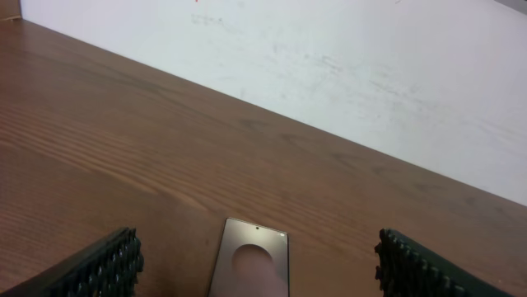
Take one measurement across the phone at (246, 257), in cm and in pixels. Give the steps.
Physical size ≈ 8.0 cm
Endpoints: (216, 257), (288, 257)
Size in pixels = 288 - 216 = 72 px
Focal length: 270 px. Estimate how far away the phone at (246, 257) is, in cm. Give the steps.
Depth = focal length · physical size / size in pixels = 270 · 8.0 / 72 = 30.0 cm
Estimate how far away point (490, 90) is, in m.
0.559
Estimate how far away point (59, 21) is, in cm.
55.4
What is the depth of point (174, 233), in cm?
27.4
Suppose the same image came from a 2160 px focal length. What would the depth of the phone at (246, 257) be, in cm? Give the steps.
Depth = focal length · physical size / size in pixels = 2160 · 8.0 / 72 = 240.0 cm
